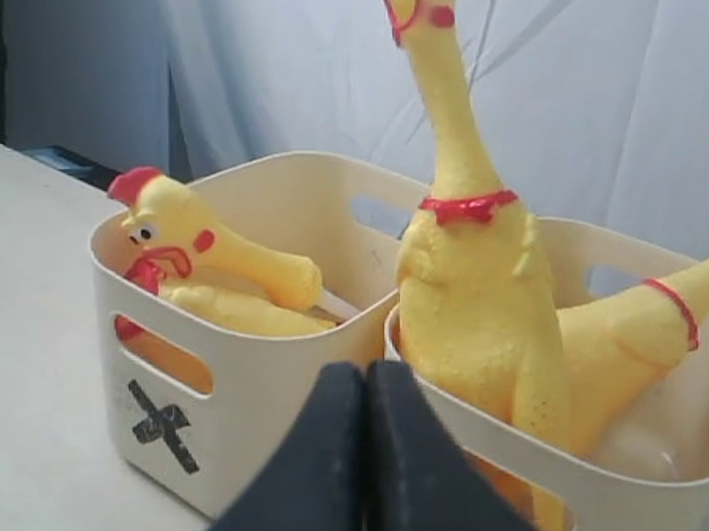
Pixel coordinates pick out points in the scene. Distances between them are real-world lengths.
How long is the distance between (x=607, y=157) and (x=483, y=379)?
1.119ft

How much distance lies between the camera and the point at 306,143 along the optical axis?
87.4 cm

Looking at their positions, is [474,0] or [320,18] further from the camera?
[320,18]

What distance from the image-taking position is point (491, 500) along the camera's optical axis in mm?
80

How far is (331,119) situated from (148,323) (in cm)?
46.5

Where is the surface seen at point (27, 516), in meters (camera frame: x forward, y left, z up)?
(0.463, 0.188, -0.144)

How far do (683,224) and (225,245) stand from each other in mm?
381

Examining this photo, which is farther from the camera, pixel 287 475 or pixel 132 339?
pixel 132 339

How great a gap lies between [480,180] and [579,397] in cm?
14.6

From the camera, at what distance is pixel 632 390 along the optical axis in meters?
0.458

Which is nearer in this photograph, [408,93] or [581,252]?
[581,252]

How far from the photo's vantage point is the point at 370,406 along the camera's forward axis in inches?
3.99

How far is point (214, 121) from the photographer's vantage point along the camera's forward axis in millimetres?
1094

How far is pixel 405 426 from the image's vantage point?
0.313 feet

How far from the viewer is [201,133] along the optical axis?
1129 millimetres

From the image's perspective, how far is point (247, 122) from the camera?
3.212ft

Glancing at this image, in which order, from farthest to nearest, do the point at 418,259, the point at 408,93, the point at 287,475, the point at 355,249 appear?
the point at 408,93
the point at 355,249
the point at 418,259
the point at 287,475

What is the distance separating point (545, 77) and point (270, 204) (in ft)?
0.871

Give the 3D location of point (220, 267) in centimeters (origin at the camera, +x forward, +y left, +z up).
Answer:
(51.9, 9.0, -0.1)

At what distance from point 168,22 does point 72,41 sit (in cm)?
28.7

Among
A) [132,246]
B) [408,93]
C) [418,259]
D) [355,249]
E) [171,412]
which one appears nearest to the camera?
[418,259]

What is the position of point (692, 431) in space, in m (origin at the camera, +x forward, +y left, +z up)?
(0.531, -0.228, -0.111)

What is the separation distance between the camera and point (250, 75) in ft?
2.966
